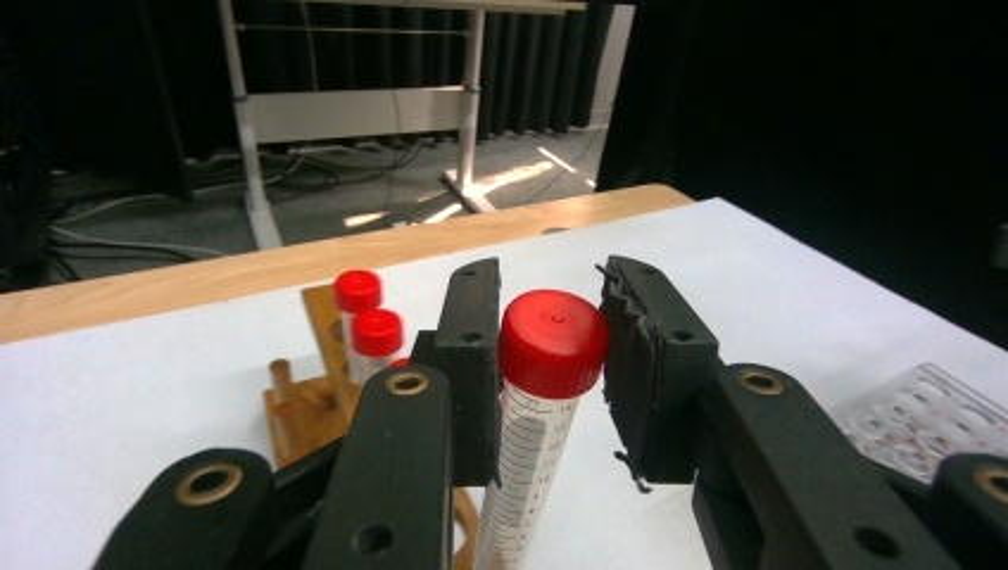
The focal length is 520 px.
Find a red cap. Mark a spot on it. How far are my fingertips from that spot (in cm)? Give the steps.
Where the fingertips would meet: pixel (548, 319), depth: about 11.4 cm
Red cap: pixel (555, 333), depth: about 8.7 cm
Forward = object depth - fingertip depth = 8.7 - 11.4 = -2.7 cm
Right of the fingertips: about -0.1 cm
Down from the fingertips: about 0.1 cm
Distance = sqrt(forward^2 + right^2 + down^2) = sqrt((-2.7)^2 + (-0.1)^2 + 0.1^2) = 2.7 cm
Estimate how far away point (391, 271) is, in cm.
46.6
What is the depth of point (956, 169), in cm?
90.0
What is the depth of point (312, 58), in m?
1.839
